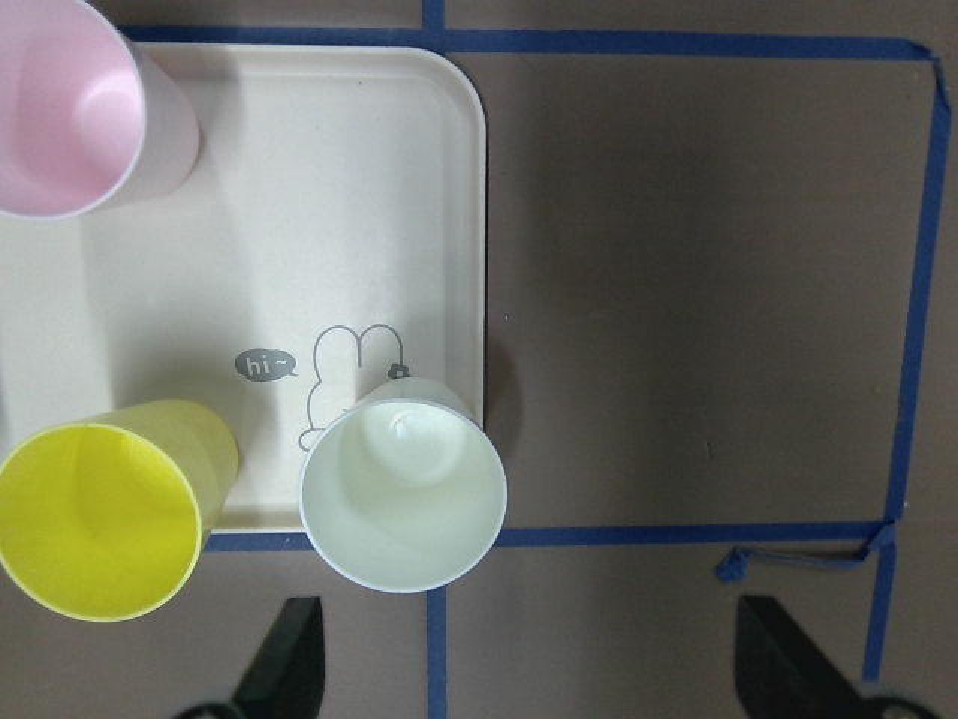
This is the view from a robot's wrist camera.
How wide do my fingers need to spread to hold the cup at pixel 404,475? 3.3 in
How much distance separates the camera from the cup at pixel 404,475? 12.0 in
